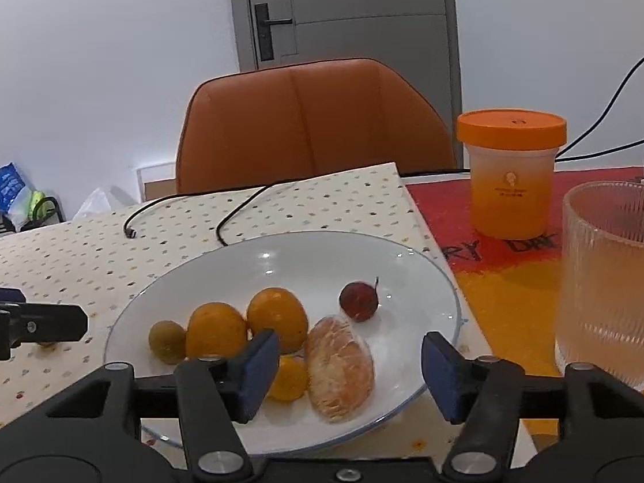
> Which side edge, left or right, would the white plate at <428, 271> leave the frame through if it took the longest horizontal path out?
left
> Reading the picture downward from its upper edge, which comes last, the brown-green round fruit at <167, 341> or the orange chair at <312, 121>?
the brown-green round fruit
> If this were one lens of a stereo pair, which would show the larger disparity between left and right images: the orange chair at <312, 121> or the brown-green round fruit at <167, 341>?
the brown-green round fruit
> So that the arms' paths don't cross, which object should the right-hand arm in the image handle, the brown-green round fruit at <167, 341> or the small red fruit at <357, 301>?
the small red fruit
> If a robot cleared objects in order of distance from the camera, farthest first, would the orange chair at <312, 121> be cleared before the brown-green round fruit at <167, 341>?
yes
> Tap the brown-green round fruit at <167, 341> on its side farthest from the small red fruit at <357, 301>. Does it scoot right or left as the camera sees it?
right
